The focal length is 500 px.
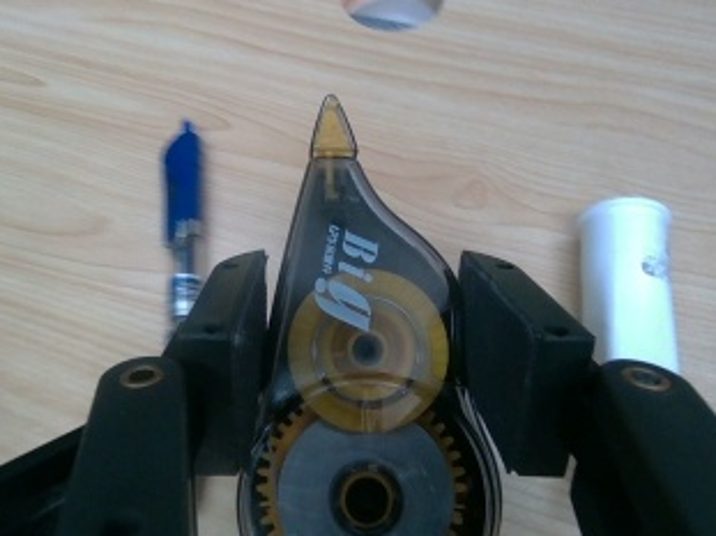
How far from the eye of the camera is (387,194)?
0.194 m

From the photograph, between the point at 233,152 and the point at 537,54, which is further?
the point at 537,54

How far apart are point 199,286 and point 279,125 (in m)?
0.083

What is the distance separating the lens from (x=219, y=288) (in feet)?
0.288

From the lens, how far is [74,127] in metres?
0.210

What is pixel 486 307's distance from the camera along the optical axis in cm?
9.2

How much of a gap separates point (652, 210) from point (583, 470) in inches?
4.50

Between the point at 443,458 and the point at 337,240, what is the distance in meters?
0.042

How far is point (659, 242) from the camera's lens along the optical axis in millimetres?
157

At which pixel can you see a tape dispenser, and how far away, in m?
(360,341), 0.087 m

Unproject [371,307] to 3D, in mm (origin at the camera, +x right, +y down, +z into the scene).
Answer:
(2, 7, 89)

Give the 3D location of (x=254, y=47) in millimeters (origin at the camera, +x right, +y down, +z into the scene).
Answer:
(-49, -105, 234)

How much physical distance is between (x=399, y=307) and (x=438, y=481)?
3.0 centimetres

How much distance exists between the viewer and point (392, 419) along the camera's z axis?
8.4cm

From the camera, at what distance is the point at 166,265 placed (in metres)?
0.178

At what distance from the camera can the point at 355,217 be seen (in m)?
0.095

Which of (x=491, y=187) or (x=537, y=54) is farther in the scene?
(x=537, y=54)

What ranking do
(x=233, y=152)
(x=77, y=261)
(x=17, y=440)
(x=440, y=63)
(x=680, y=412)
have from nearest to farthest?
(x=680, y=412) < (x=17, y=440) < (x=77, y=261) < (x=233, y=152) < (x=440, y=63)
